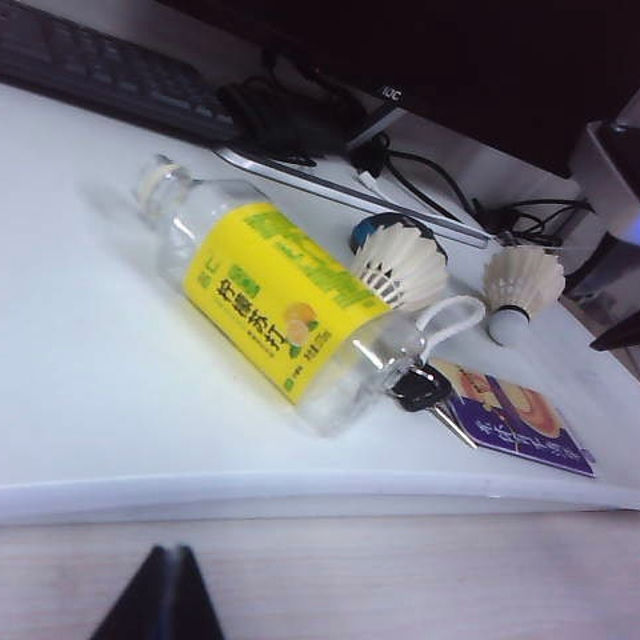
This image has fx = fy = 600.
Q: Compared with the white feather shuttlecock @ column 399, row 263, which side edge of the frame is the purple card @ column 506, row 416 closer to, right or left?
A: Right
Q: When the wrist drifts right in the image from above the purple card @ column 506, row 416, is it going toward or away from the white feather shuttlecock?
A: Away from
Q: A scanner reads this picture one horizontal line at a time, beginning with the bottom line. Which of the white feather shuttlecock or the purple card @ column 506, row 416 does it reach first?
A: The purple card
